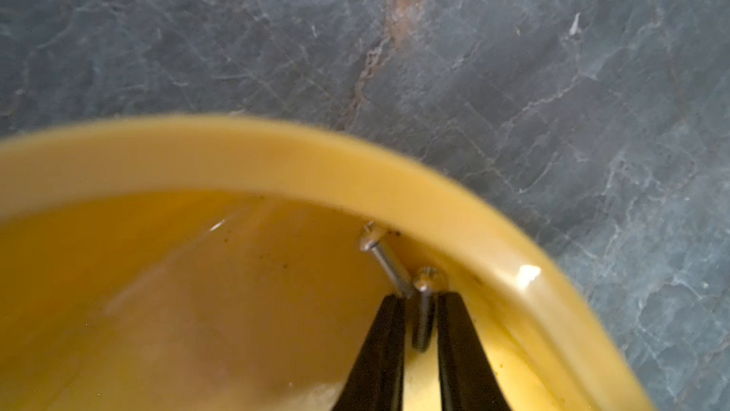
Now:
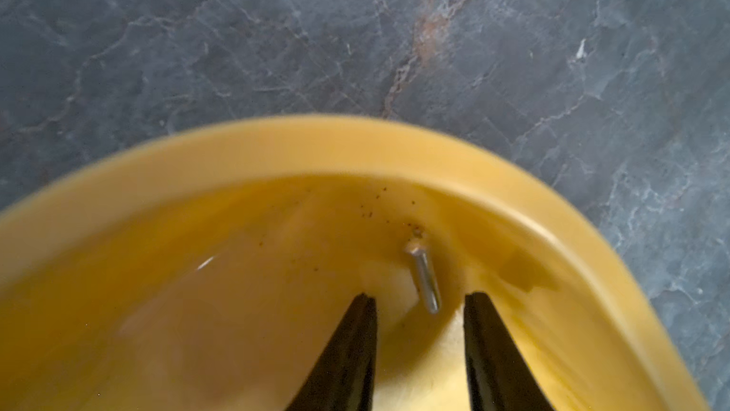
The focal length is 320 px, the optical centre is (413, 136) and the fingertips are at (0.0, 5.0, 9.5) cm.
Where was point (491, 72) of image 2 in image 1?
[473, 52]
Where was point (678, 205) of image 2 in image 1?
[683, 193]
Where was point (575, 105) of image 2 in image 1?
[568, 86]
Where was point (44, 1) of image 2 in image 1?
out of view
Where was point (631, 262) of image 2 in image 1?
[628, 256]
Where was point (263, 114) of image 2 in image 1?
[223, 105]
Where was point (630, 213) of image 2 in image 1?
[629, 203]
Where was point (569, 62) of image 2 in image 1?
[561, 39]
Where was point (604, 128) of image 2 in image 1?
[600, 111]
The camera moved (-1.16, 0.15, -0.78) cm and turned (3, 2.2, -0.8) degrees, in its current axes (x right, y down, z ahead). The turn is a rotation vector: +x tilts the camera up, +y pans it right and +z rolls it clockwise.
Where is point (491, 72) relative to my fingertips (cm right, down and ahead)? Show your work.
Same point in image 1: (473, 52)
Lens distortion: small
With the camera's turn undone = (473, 52) rotated by (-3, -2.2, 0.8) degrees = (461, 71)
Shift in x = 461 − 491 = -30 px
Pixels from centre = 461 − 413 = 48 px
Depth = (focal length × move right − pixels from centre × move ahead) ÷ shift = (320 × (-1.16) − 48 × (-0.78)) ÷ (-30) = (-371.2 − (-37.44)) ÷ (-30) = -333.76 ÷ (-30) = 11.1 cm
Right of the camera = (x − centre x) × depth ÷ focal length = (491 − 413) × 11.1 ÷ 320 = 2.7 cm
Down from the camera = (y − centre y) × depth ÷ focal length = (72 − 136) × 11.1 ÷ 320 = -2.2 cm
Offset = (right, down, depth) − fingertips = (2.7, -2.2, 11.1) − (0.0, 5.0, 9.5) = (2.7, -7.2, 1.6) cm
Between the fingers? no
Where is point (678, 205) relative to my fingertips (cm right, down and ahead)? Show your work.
Same point in image 1: (683, 193)
Lens distortion: small
With the camera's turn undone = (683, 193) rotated by (-3, -2.2, 0.8) degrees = (664, 212)
Shift in x = 664 − 678 = -14 px
Pixels from centre = 664 − 413 = 251 px
Depth = (focal length × move right − pixels from centre × move ahead) ÷ shift = (320 × (-1.16) − 251 × (-0.78)) ÷ (-14) = (-371.2 − (-195.78)) ÷ (-14) = -175.42 ÷ (-14) = 12.5 cm
Right of the camera ≈ 10.4 cm
Down from the camera ≈ 2.5 cm
Offset = (right, down, depth) − fingertips = (10.4, 2.5, 12.5) − (0.0, 5.0, 9.5) = (10.4, -2.5, 3.0) cm
Between the fingers? no
